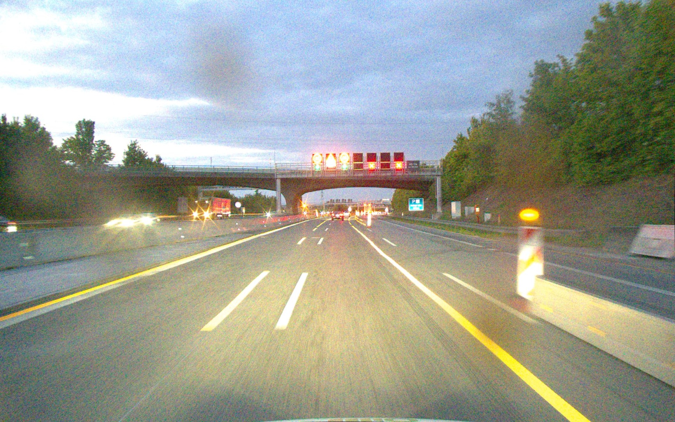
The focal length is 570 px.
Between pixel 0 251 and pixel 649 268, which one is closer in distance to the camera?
pixel 0 251

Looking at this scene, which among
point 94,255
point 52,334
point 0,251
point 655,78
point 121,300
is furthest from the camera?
point 655,78

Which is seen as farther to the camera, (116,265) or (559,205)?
(559,205)

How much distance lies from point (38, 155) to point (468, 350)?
76380 mm

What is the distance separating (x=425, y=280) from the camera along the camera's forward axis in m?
12.8

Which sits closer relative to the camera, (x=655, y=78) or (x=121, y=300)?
(x=121, y=300)

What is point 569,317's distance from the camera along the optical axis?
24.0 ft

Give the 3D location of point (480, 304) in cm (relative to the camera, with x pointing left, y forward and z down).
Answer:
(-228, 942, 152)

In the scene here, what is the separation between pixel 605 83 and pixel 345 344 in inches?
1482

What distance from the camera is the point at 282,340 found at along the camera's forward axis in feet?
22.0

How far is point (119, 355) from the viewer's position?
5950mm

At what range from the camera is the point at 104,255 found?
59.4ft

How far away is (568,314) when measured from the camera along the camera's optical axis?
290 inches

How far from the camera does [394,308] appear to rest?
8.98m

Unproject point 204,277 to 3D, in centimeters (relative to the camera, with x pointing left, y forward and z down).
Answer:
(310, 1275, 150)

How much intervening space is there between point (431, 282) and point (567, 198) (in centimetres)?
3031

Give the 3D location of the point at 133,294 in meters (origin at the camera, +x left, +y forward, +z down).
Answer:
(3.75, 10.16, 1.48)

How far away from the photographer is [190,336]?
6.90m

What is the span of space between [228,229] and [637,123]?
25971 millimetres

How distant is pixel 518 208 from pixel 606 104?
457 inches

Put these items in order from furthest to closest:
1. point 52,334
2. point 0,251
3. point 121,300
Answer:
point 0,251 → point 121,300 → point 52,334

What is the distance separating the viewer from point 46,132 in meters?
72.3

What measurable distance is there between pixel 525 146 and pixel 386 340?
5883 cm
